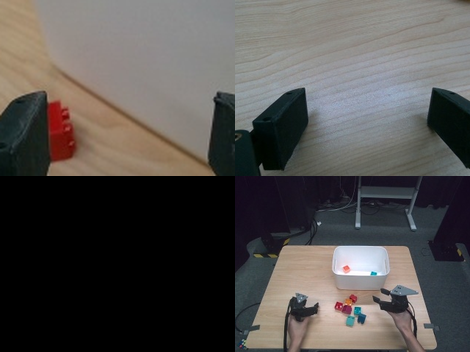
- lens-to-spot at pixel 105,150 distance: 243 mm
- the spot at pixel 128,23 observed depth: 191 mm
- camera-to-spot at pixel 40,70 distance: 320 mm
